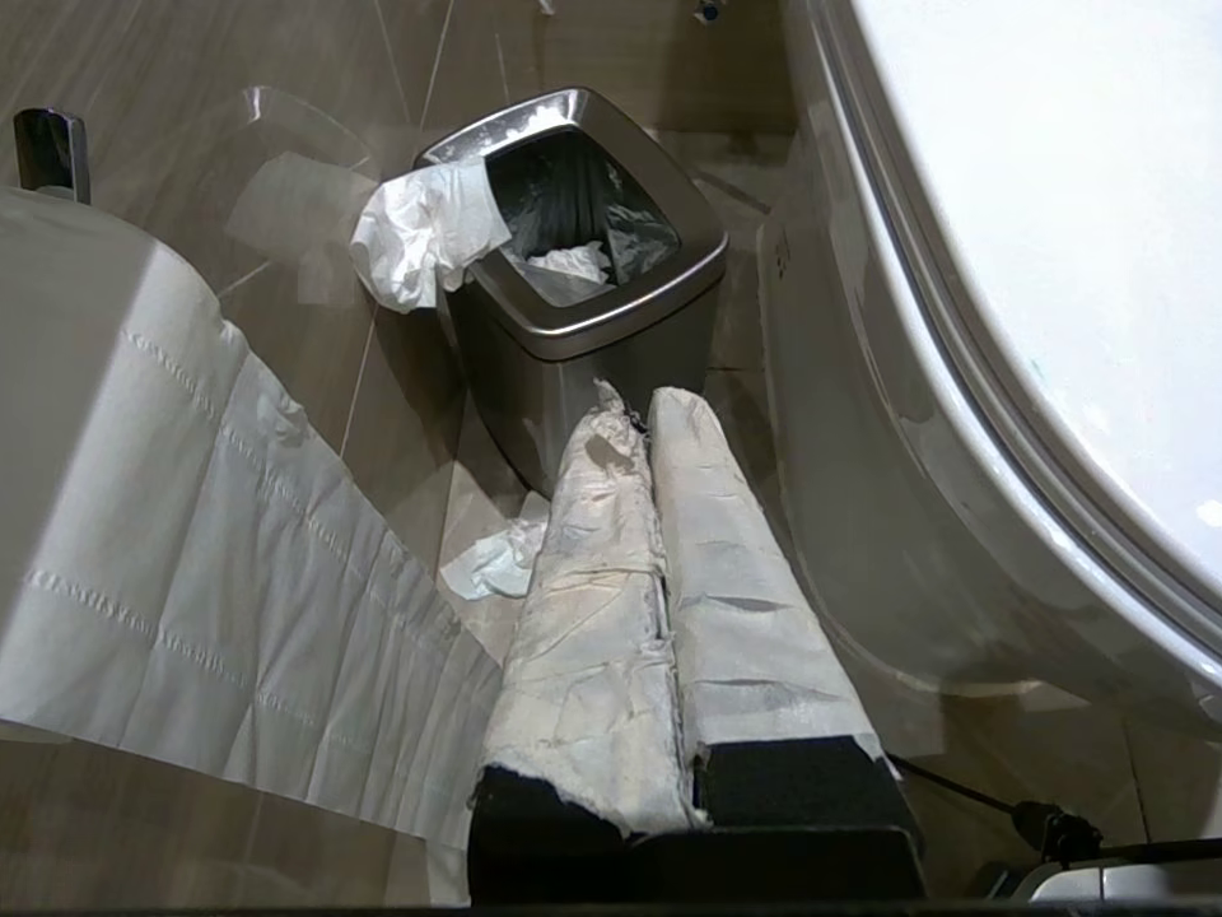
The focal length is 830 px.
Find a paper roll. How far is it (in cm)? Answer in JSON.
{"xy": [79, 552], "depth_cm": 15.2}
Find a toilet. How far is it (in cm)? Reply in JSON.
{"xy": [1068, 233], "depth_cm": 36.7}
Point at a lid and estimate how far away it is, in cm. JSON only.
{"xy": [1137, 138], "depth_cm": 38.8}
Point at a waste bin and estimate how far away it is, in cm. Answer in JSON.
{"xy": [554, 329], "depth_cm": 56.7}
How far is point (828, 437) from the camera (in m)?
0.71
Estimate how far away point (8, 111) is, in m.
0.25
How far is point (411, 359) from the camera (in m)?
0.71
